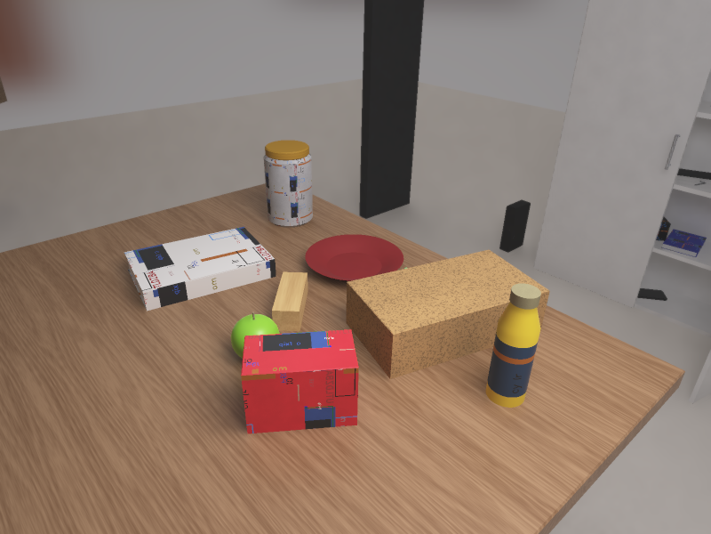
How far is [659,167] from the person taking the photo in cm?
191.6

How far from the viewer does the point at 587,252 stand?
7.279 feet

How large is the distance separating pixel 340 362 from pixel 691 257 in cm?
190.6

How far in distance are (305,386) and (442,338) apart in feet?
0.634

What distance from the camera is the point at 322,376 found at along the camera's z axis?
21.15 inches

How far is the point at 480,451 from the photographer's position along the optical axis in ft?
1.802

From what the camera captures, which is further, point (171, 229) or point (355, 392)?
point (171, 229)

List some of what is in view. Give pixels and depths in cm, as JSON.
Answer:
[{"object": "bottle", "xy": [515, 347], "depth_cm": 56.5}, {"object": "plate", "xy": [354, 256], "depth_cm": 90.5}, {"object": "jar", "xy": [288, 182], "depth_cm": 96.1}, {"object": "block", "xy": [291, 301], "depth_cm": 73.0}]

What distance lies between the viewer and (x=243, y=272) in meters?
0.816

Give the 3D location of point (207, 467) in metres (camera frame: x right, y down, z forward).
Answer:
(-0.146, 0.197, 0.526)

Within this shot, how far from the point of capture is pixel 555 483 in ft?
1.695

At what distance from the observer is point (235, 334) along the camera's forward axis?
0.644 m

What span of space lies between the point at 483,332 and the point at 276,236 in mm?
450

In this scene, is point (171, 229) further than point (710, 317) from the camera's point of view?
No

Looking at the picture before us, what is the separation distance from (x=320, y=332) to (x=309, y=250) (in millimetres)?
316

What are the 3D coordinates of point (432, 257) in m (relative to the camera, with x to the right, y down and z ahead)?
(0.132, -0.016, 0.916)

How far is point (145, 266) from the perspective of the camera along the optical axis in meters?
0.808
